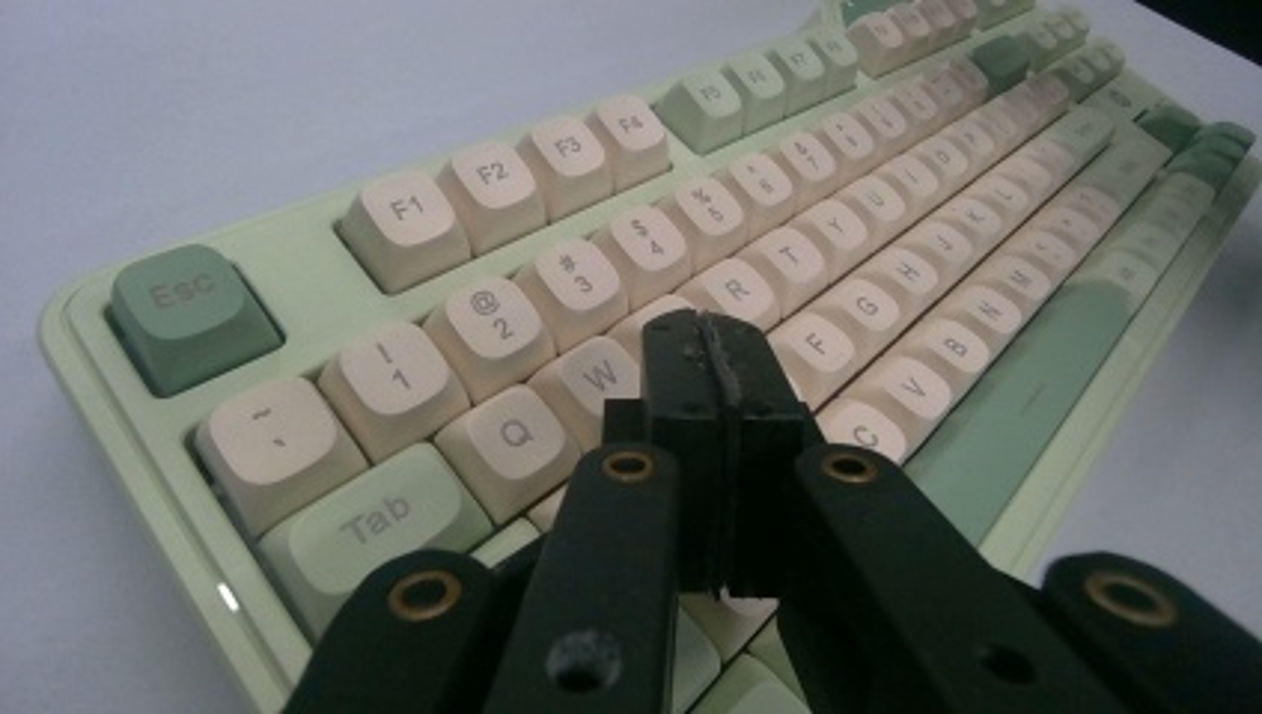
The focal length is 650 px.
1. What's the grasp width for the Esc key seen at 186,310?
Around 2 centimeters.
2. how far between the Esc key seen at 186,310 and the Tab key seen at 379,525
Around 4 centimeters.
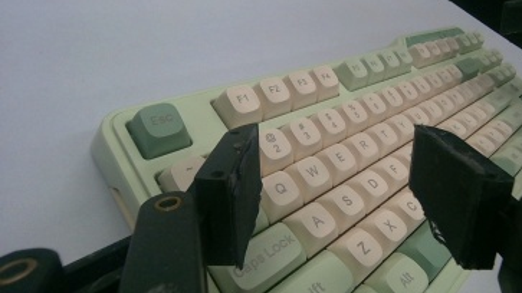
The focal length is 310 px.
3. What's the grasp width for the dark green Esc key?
Around 2 centimeters.
